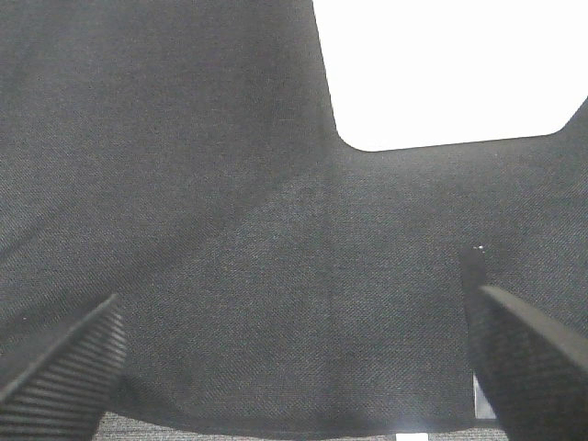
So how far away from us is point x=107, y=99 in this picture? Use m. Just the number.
0.472
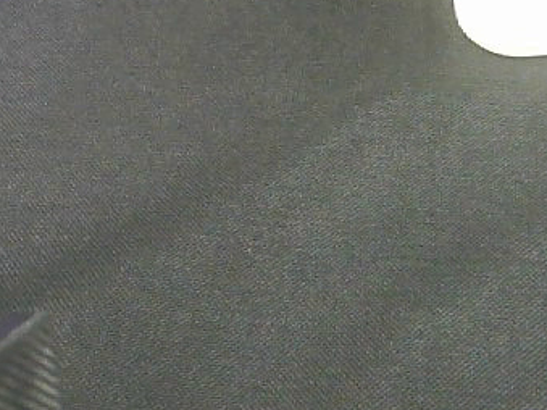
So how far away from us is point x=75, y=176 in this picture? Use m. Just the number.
0.402
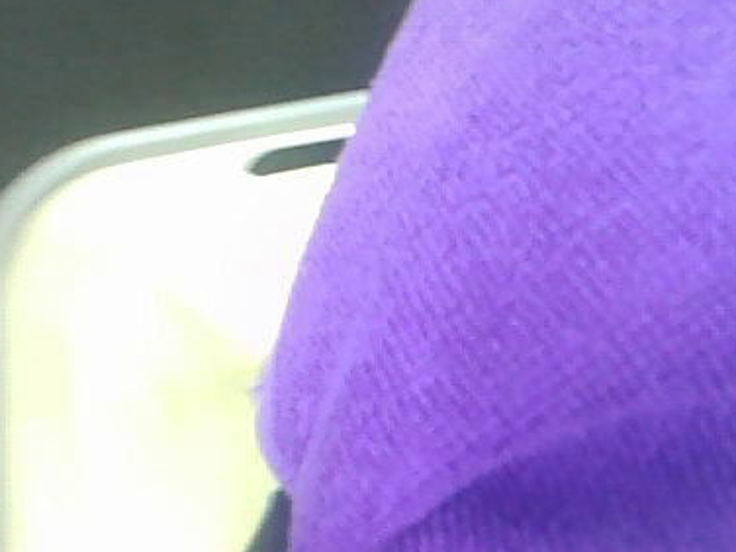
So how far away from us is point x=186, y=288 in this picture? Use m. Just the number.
0.396
